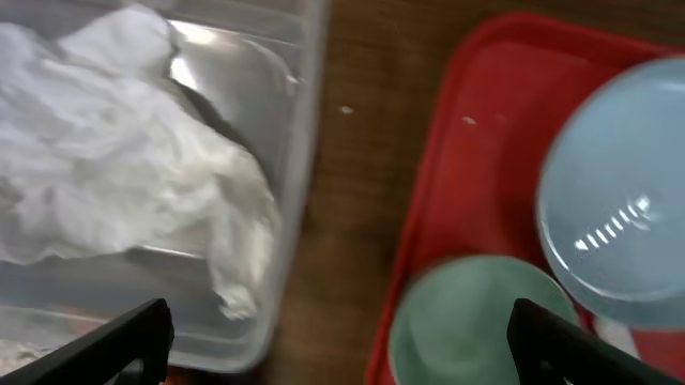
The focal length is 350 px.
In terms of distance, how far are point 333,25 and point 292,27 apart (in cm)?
2.9

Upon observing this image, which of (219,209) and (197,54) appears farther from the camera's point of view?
(197,54)

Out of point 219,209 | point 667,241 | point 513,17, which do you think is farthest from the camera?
point 667,241

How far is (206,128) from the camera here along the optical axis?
0.213 m

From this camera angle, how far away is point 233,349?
16.2 cm

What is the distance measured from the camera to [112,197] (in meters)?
0.229

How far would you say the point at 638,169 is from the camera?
24.7 centimetres

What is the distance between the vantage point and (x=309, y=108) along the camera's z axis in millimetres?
239

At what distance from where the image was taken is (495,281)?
0.839ft

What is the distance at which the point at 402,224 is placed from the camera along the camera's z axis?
256 millimetres

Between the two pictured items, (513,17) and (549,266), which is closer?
(513,17)

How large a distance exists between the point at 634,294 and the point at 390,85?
0.239 m

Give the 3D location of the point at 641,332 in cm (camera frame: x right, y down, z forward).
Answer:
(23.0, 10.7, 26.5)

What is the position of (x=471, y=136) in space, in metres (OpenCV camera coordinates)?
(0.091, -0.040, 0.245)

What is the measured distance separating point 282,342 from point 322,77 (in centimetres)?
20.0

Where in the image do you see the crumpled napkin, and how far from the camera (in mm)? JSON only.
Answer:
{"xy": [118, 183], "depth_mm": 228}

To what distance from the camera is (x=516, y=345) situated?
0.092 meters

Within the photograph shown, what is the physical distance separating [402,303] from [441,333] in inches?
1.85
